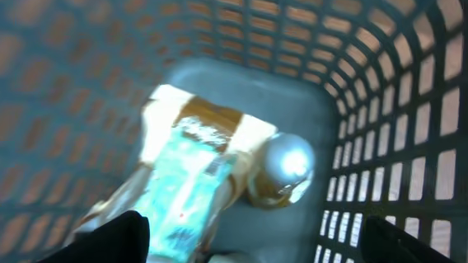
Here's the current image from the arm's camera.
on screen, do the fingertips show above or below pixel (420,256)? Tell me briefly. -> The fingertips appear above pixel (420,256) in the picture.
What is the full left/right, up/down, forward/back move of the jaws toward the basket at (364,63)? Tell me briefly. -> Looks like 106 millimeters to the right, 19 millimeters up and 185 millimeters forward.
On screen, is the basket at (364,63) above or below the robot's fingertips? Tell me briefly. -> The basket at (364,63) appears above the robot's fingertips in the photo.
